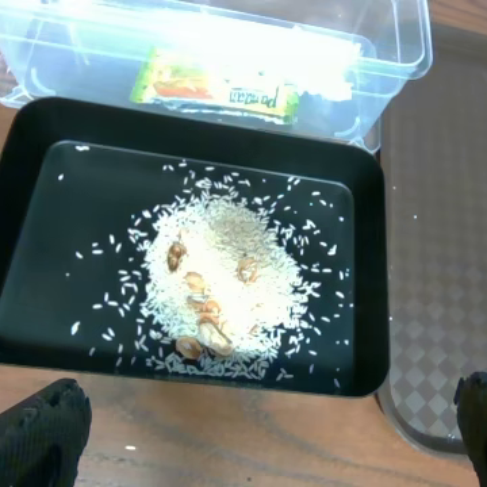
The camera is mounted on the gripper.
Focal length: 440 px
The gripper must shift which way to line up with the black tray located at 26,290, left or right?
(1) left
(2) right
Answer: 1
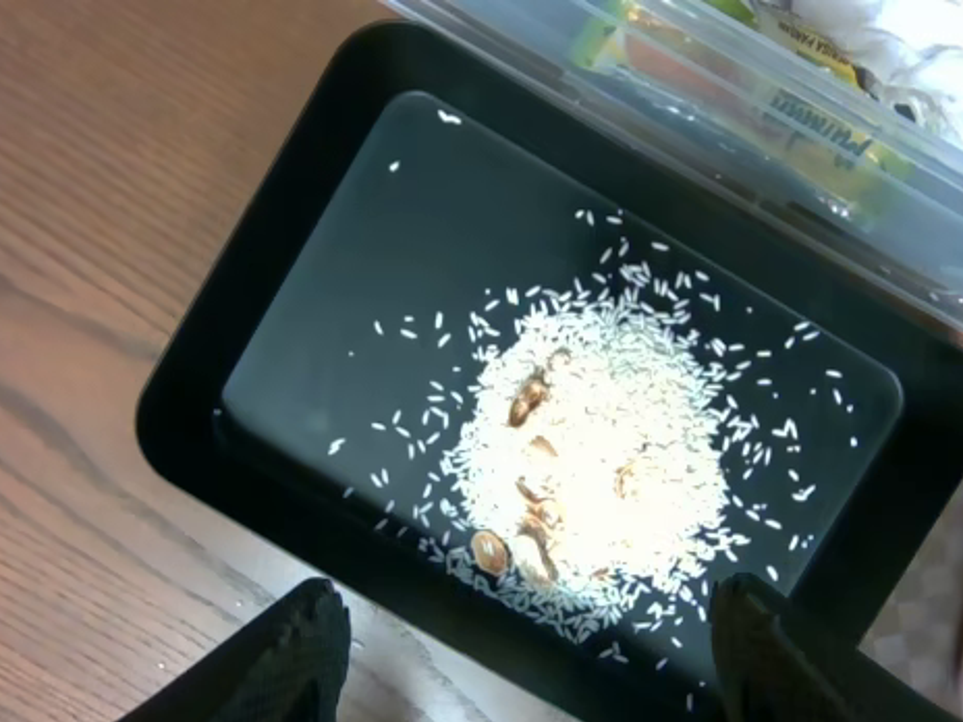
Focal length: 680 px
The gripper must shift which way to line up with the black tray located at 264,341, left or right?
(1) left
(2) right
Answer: 1
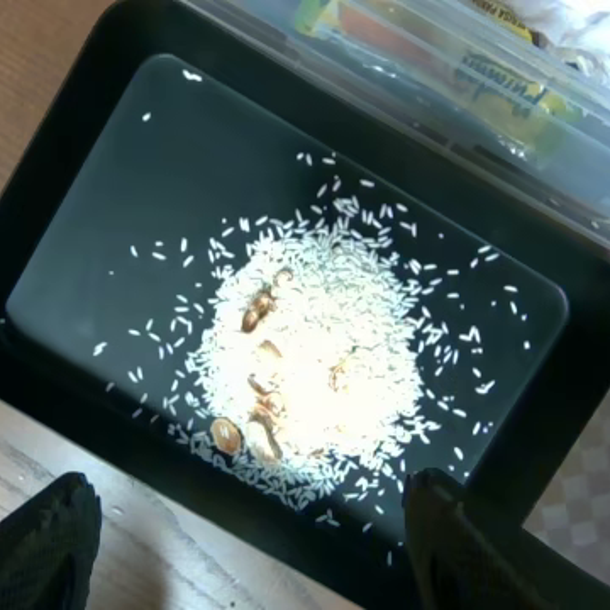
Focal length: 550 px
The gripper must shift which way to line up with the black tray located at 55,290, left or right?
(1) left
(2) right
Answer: 1
